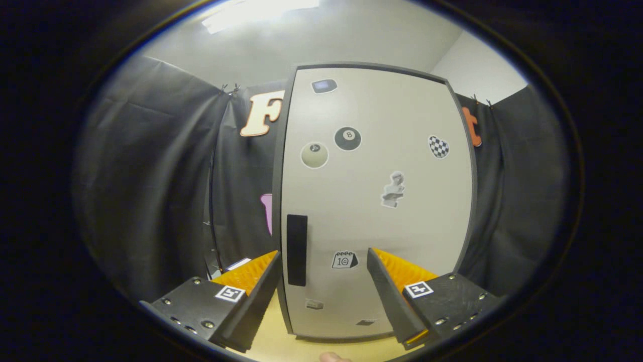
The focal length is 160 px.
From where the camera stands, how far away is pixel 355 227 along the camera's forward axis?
0.235 m

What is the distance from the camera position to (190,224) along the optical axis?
570 millimetres

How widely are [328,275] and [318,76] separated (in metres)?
0.409

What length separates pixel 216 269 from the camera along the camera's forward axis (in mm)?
649

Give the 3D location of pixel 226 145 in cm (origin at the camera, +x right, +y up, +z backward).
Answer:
(-48.8, 24.2, -68.8)

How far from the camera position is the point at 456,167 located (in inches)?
8.80

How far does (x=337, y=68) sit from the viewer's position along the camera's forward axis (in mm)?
245

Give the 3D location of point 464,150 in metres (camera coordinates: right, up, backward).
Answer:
(0.264, 0.082, -0.222)

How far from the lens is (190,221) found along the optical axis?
57.2 centimetres

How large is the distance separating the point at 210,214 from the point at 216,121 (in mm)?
545

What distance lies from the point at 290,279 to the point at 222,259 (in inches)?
26.87

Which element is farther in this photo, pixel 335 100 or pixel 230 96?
pixel 230 96

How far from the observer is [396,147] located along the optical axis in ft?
0.765

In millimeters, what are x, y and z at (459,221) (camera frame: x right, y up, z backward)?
(245, -72, -220)

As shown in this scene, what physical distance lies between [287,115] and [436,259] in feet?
1.286

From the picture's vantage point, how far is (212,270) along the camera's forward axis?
633 millimetres

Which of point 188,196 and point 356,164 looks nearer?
point 356,164

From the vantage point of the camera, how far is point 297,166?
246mm

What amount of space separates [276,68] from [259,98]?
0.317 metres

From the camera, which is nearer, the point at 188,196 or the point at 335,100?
the point at 335,100

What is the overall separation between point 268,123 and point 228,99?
1.271ft
